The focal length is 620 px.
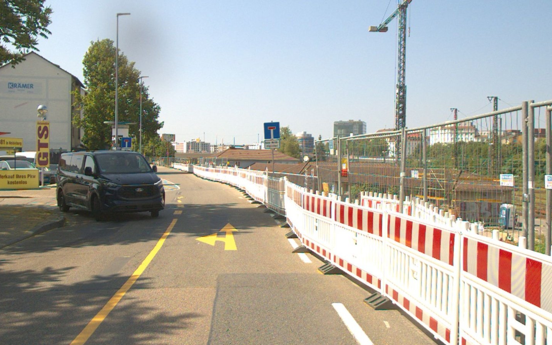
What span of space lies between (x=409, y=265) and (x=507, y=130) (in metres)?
1.79

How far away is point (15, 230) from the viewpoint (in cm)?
1445

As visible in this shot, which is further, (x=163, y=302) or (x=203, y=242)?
(x=203, y=242)

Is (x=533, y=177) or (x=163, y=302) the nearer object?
(x=533, y=177)

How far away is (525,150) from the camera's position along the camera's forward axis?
490cm

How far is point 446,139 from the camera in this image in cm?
675

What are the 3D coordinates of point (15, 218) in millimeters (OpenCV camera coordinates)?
(-7124, 1201, 16754)

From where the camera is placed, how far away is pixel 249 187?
28981mm

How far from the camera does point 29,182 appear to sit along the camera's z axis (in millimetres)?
35144

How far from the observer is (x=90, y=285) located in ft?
26.6

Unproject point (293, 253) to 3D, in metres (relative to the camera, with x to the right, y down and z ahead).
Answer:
(0.30, 1.36, 11.02)

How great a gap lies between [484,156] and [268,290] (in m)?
3.29

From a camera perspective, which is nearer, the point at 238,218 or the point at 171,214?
the point at 238,218

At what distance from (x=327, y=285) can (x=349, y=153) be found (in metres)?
3.72

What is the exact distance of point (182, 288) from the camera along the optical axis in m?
7.98

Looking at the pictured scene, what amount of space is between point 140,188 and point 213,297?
428 inches

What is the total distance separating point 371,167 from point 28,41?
15.6m

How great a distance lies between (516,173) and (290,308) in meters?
2.88

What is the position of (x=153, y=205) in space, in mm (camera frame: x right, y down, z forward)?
(-3562, 899, 17838)

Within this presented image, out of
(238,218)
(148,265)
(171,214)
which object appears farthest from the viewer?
(171,214)

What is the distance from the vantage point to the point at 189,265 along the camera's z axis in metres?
9.84

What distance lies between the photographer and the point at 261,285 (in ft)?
26.9

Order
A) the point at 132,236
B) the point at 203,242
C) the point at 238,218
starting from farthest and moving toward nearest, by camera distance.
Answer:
the point at 238,218 > the point at 132,236 > the point at 203,242
